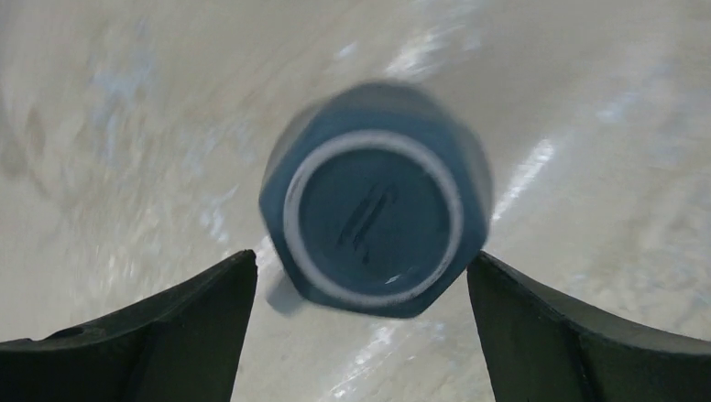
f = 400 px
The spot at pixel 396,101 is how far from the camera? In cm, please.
20.3 centimeters.
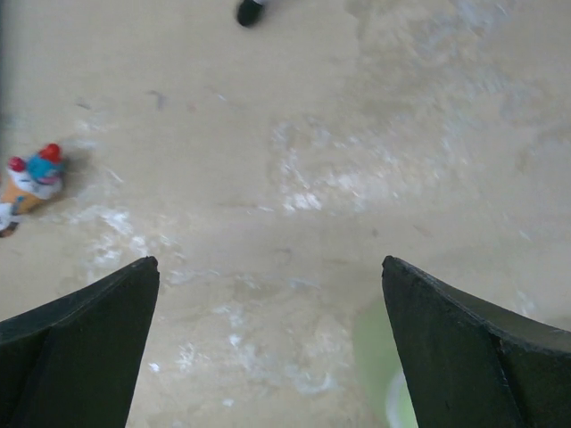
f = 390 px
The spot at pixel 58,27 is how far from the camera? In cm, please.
33.5 centimeters.
